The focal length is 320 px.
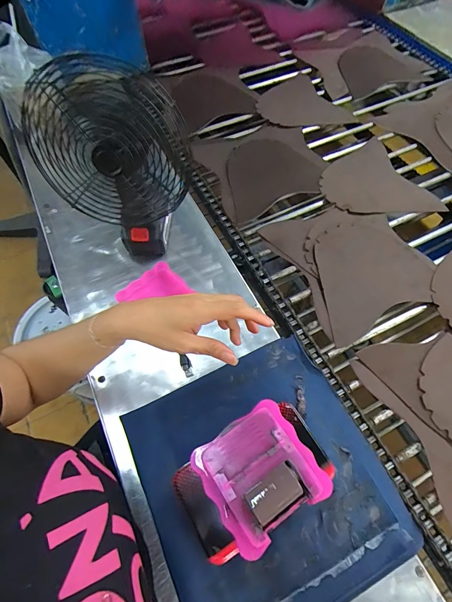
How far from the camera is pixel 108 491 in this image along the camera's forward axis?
28.6 centimetres

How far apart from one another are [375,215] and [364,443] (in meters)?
0.442

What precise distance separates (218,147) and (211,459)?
0.680 m

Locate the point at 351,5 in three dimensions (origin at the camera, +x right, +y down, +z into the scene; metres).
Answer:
(0.411, -0.965, 1.052)

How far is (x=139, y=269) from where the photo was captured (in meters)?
0.579

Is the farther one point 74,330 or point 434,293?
point 434,293

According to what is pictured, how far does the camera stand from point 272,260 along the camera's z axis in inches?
27.53

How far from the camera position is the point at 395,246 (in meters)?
0.618

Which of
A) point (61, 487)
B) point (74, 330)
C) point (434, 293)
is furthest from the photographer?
point (434, 293)

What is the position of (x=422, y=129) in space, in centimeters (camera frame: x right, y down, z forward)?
(49.1, -42.8, 80.4)

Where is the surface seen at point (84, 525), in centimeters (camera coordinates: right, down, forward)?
(-10.9, 17.4, 24.9)

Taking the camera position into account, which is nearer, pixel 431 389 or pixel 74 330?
pixel 74 330

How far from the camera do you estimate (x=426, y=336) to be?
21.33 inches

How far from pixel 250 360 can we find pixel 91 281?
0.319 metres

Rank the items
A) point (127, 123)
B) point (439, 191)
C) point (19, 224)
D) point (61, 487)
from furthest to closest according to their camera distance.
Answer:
point (19, 224) > point (439, 191) > point (127, 123) > point (61, 487)

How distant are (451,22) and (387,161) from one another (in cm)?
67.8

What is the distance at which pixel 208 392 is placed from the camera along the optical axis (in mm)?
476

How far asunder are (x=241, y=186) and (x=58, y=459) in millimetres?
659

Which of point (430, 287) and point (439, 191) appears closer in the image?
point (430, 287)

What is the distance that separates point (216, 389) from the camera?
477 millimetres

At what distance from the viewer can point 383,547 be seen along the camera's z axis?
0.392 m

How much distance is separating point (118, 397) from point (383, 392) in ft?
1.342

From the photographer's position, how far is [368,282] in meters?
0.581
